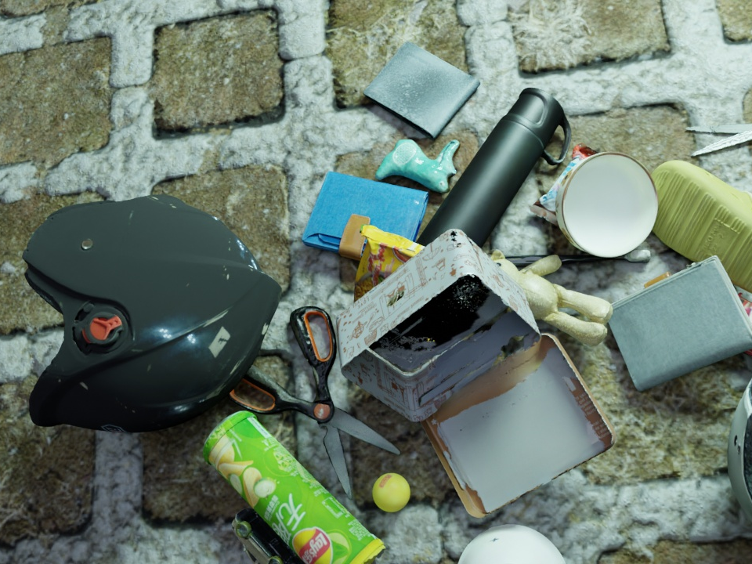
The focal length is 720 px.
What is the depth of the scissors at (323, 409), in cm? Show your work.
Opposite edges: (229, 392), (352, 494)
Actual size across the view ≈ 18.3 cm
Apparent size = √((352 − 229)² + (494 − 392)²) = 160 px
Depth = focal length × actual size / apparent size = 720 × 18.3 / 160 = 82.3 cm
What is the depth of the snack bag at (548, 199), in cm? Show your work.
Opposite edges: (583, 143), (543, 218)
Actual size across the view ≈ 9.9 cm
Apparent size = √((583 − 543)² + (218 − 143)²) = 85 px
Depth = focal length × actual size / apparent size = 720 × 9.9 / 85 = 83.9 cm
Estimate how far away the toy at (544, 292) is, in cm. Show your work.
Opposite edges: (494, 250), (597, 344)
Actual size across the view ≈ 15.3 cm
Apparent size = √((597 − 494)² + (344 − 250)²) = 139 px
Depth = focal length × actual size / apparent size = 720 × 15.3 / 139 = 79.3 cm
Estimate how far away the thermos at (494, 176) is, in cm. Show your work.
Opposite edges: (543, 90), (425, 244)
Actual size across the view ≈ 22.5 cm
Apparent size = √((543 − 425)² + (244 − 90)²) = 194 px
Depth = focal length × actual size / apparent size = 720 × 22.5 / 194 = 83.5 cm
